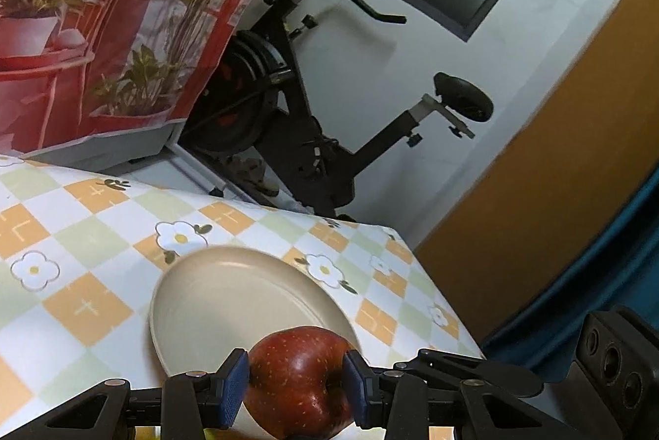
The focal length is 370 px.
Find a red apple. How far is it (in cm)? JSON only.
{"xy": [300, 382], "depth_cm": 14.3}
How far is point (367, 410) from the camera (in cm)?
10.4
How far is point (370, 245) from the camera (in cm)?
57.0
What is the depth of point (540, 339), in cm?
77.5
